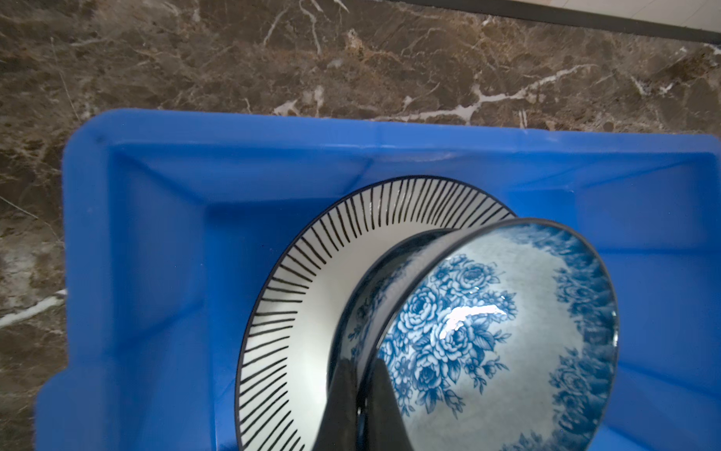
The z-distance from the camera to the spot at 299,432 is 14 cm.
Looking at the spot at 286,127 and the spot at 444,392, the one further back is the spot at 444,392.
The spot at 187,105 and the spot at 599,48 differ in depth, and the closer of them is the spot at 187,105.
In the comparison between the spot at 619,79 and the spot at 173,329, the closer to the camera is the spot at 173,329.
